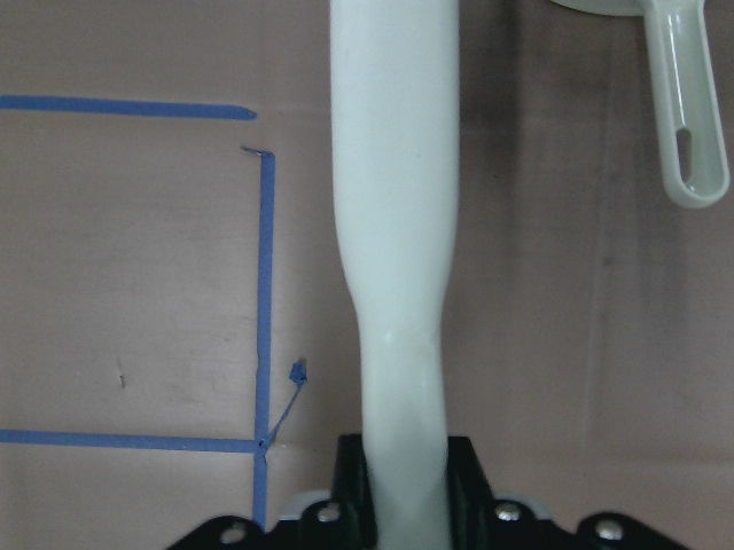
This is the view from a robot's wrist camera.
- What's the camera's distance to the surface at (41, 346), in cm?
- 39.4 cm
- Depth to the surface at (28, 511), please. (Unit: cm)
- 40.7 cm
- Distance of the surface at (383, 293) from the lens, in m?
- 0.152 m
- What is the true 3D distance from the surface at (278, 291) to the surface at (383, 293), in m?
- 0.251 m
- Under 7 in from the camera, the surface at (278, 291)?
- no
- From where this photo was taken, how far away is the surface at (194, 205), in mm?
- 385 mm
